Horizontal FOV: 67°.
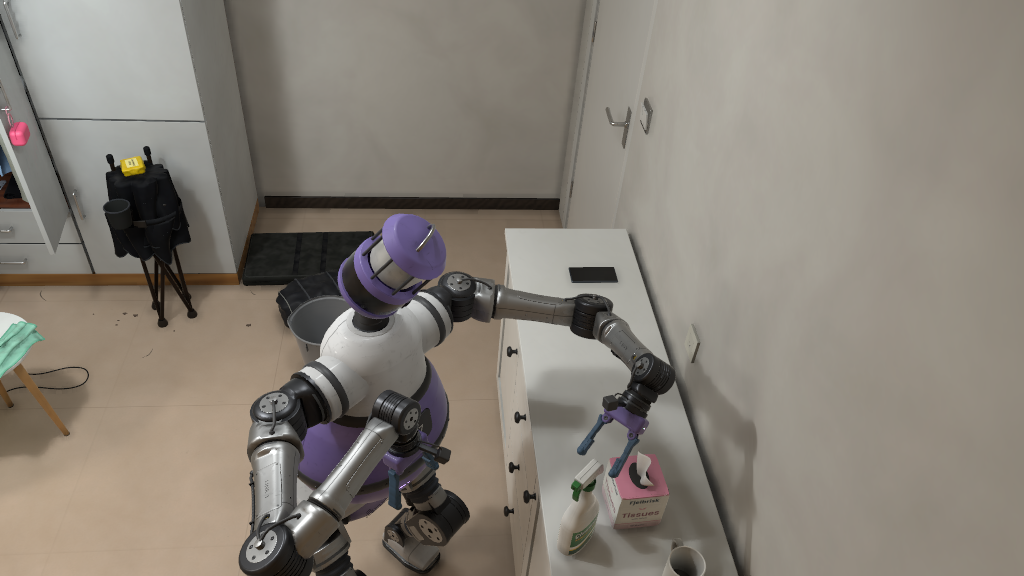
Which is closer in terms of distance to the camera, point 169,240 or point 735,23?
point 735,23

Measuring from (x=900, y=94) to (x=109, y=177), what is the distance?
2.691 m

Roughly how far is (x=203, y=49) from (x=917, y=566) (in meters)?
2.838

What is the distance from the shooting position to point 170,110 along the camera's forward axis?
2.917 meters

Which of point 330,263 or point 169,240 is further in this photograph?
point 330,263

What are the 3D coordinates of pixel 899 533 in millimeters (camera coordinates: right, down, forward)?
(583, 369, 1175)

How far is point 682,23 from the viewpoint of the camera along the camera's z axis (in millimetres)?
2146

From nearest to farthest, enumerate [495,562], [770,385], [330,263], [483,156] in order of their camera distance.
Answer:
[770,385] < [495,562] < [330,263] < [483,156]

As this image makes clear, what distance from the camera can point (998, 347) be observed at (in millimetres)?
971

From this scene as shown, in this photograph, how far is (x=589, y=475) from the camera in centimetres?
158.6

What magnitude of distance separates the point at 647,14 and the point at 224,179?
183.6cm

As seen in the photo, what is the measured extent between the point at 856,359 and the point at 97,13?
103.38 inches

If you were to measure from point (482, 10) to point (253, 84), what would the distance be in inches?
42.67

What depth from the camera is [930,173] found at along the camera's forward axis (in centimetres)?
110.0

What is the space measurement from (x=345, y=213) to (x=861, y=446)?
3105mm

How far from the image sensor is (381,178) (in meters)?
3.910

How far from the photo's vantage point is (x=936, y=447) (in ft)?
3.575

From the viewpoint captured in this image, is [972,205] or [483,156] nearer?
[972,205]

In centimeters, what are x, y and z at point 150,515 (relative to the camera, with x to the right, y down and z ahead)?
(-121.4, 76.4, 262.5)

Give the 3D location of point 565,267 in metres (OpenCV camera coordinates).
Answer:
(0.171, -0.066, 2.504)

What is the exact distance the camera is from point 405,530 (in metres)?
2.460

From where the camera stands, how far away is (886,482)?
1.208 m

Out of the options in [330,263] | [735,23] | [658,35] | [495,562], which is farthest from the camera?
[330,263]
